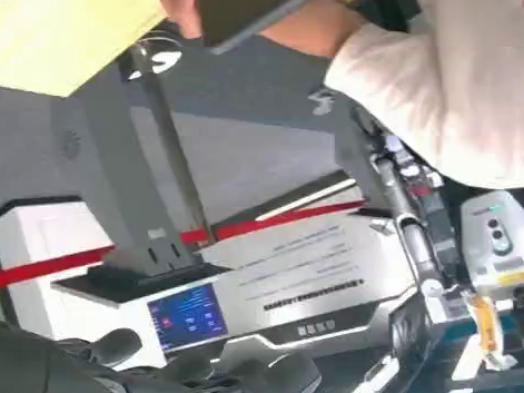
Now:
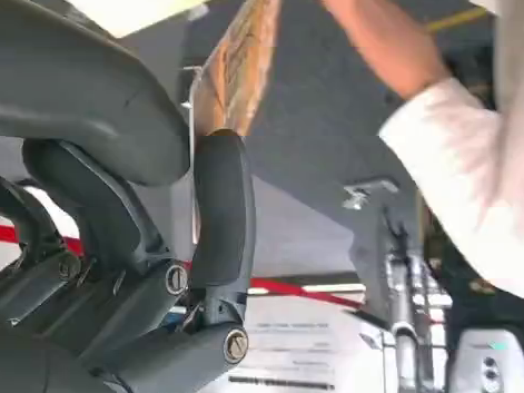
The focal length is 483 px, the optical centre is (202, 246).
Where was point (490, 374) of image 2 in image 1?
[496, 234]
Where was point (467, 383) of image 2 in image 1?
[479, 249]
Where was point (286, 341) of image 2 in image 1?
[304, 255]
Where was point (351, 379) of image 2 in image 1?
[375, 267]
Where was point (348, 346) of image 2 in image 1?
[364, 240]
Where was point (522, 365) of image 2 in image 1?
[523, 216]
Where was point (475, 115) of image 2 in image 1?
[397, 48]
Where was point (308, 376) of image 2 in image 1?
[336, 279]
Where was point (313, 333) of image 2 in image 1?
[326, 238]
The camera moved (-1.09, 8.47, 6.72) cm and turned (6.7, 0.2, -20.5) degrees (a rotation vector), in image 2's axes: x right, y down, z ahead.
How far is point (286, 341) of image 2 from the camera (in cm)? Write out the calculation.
Match in image 1: (304, 255)
Lens distortion: small
With the camera's turn undone = (304, 255) rotated by (-6.7, -0.2, 20.5) degrees = (284, 346)
Disparity in y = 346 - 341 = 5 px, too small to triangulate
Estimated depth ~ 730.4 cm
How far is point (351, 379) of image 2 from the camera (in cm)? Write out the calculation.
Match in image 1: (375, 267)
Lens distortion: small
With the camera's turn undone = (375, 267) rotated by (-6.7, -0.2, 20.5) degrees = (348, 383)
Disparity in y = 383 - 379 = 4 px, too small to triangulate
Estimated depth ~ 679.6 cm
